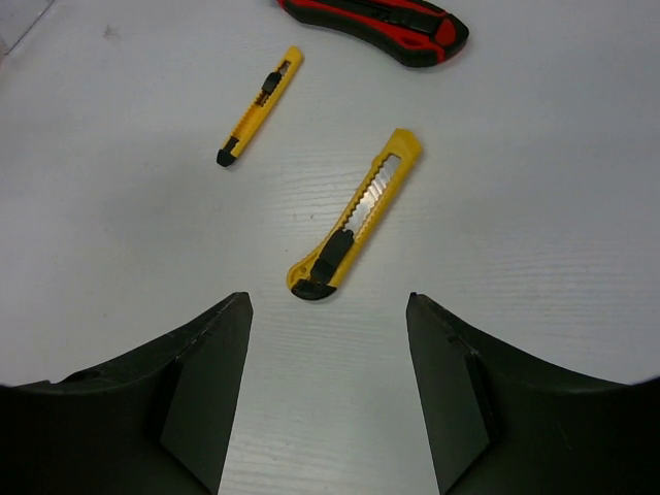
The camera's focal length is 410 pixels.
- What's the camera's distance to the yellow snap-blade utility knife near (356, 222), in centimeters?
- approx. 26.2 centimeters
- What's the camera's distance to the point at (489, 355), in centimeters?
- approx. 8.5 centimeters
- What's the camera's distance to the point at (69, 54), in centimeters?
- approx. 36.1 centimeters
- What's the camera's distance to the point at (310, 54), in centimeters?
- approx. 29.3 centimeters
- What's the camera's distance to the point at (18, 57), in centimeters?
- approx. 37.9 centimeters
